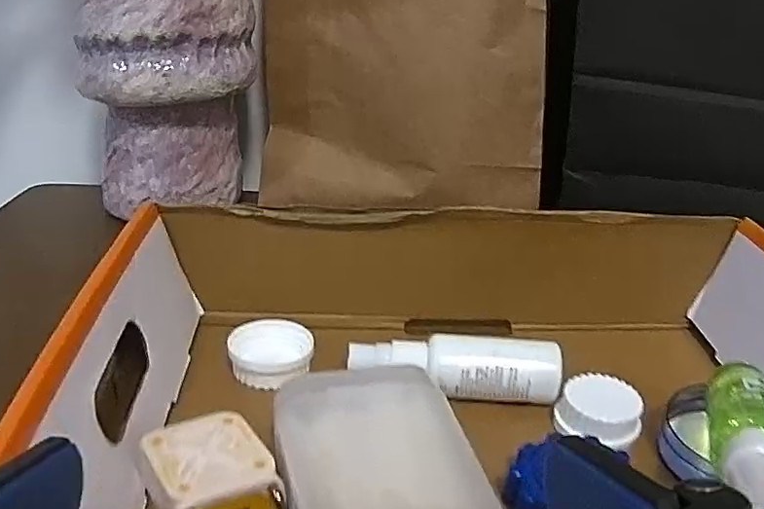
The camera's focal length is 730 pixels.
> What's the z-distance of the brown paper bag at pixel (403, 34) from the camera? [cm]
49cm.
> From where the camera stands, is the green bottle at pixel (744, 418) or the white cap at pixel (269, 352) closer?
The green bottle.
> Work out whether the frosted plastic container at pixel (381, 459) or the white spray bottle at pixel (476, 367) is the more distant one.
The white spray bottle.
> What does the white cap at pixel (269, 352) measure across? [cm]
4cm.
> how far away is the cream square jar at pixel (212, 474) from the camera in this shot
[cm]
24cm.
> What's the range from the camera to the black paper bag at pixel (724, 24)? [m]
0.41m.
